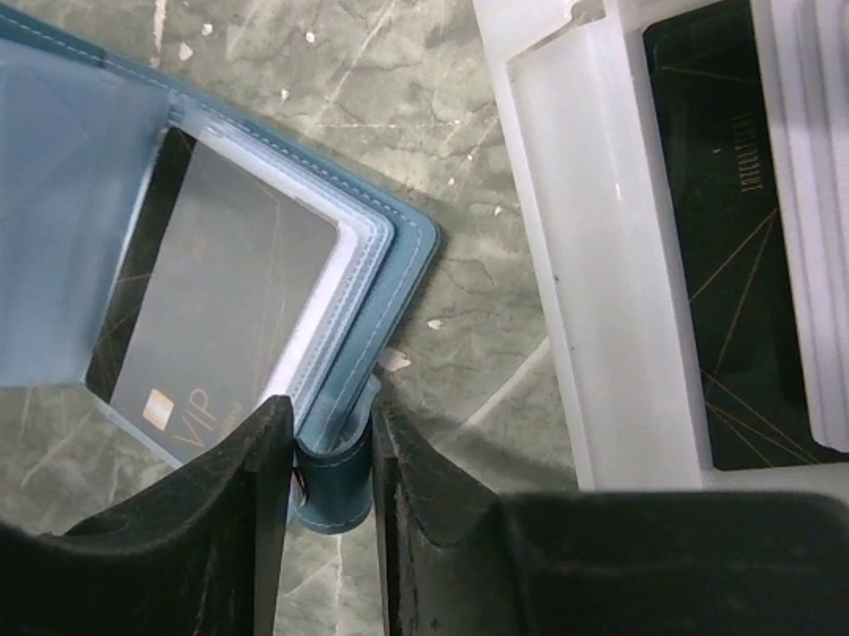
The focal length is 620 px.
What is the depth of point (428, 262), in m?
0.149
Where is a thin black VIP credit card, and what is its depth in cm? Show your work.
Location: (699, 52)
Opposite edges: (686, 12), (779, 464)
Span in pixels = sqrt((779 - 686)^2 + (464 - 12)^2) = 461 px
Real span ≈ 9.3 cm
Distance from the camera = focal length * real span / span in pixels = 620 * 9.3 / 461 = 12.5 cm
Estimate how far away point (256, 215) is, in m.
0.153
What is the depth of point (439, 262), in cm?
15.2
